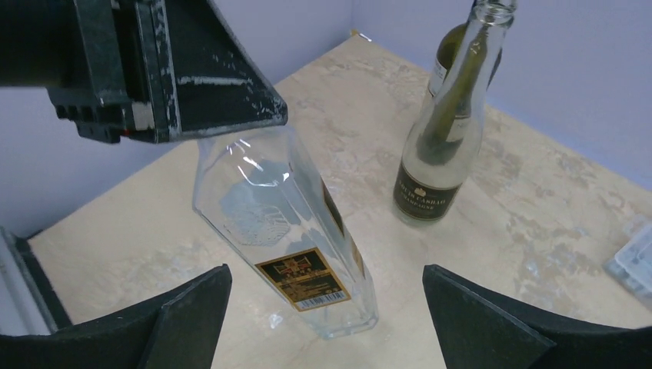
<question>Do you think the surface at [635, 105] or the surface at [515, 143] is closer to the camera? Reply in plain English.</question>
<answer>Of the surface at [635, 105] and the surface at [515, 143], the shallower in depth is the surface at [635, 105].</answer>
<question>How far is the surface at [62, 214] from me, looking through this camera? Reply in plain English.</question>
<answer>From where the picture was taken, the surface at [62, 214] is about 52.3 cm away.</answer>
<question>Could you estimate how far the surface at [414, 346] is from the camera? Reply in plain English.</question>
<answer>The camera is separated from the surface at [414, 346] by 39.2 cm.</answer>
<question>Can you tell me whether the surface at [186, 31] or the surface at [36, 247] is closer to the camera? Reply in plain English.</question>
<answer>Of the surface at [186, 31] and the surface at [36, 247], the shallower in depth is the surface at [186, 31].</answer>
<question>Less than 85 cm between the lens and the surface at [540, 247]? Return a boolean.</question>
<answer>true</answer>
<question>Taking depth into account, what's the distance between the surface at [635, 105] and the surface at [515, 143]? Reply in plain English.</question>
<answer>As the crow flies, the surface at [635, 105] to the surface at [515, 143] is 15.7 cm.</answer>
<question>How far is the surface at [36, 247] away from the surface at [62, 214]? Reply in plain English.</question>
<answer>In the real scene, the surface at [36, 247] and the surface at [62, 214] are separated by 7.1 cm, point to point.</answer>
